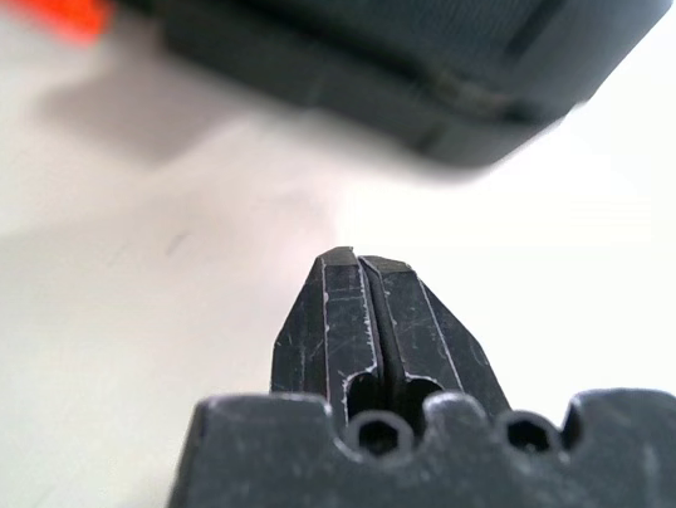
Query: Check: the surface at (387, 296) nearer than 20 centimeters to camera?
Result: Yes.
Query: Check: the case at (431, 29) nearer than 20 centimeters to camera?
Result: Yes.
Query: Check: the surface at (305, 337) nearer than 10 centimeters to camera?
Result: Yes.
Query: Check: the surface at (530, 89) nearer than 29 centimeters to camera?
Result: Yes.
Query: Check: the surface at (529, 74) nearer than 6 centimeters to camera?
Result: No.
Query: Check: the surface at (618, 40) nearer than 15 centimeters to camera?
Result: Yes.
